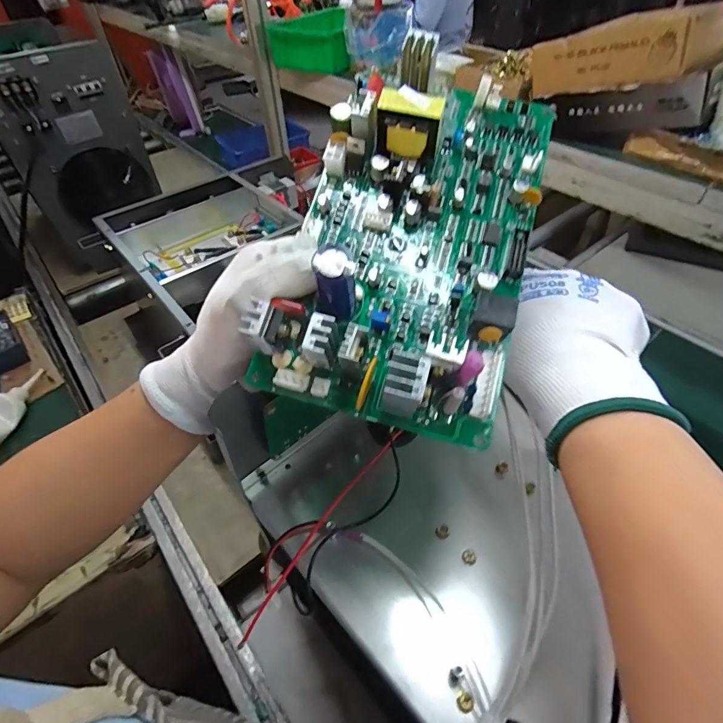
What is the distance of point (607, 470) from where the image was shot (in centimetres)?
17.0

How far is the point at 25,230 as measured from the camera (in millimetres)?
1262

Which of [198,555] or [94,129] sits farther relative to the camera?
[94,129]

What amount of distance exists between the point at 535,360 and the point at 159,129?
2.26m

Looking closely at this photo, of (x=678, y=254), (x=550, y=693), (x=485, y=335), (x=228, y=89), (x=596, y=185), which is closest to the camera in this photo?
(x=485, y=335)

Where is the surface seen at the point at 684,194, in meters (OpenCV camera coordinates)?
(0.380, -0.196, 0.503)

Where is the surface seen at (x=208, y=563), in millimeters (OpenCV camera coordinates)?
(-216, 285, 609)

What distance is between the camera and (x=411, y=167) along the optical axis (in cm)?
22.6

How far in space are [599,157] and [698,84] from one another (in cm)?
12.1

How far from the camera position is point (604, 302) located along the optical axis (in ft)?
0.80

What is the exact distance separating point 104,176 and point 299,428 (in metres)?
1.04

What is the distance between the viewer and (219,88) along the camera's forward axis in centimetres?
231.1

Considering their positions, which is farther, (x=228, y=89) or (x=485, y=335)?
(x=228, y=89)

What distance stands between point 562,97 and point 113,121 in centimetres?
94.7

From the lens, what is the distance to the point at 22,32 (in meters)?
1.06

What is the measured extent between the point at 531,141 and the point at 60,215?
1.23 m

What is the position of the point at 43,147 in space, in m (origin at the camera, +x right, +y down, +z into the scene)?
(-0.686, -0.461, 0.914)

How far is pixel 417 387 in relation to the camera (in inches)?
6.38

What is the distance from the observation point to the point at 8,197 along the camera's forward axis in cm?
155.6

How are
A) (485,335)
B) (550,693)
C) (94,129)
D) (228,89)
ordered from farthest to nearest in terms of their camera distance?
(228,89), (94,129), (550,693), (485,335)

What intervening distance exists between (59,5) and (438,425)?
2411 mm

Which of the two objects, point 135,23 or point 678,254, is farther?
point 135,23

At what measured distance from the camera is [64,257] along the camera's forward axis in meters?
1.18
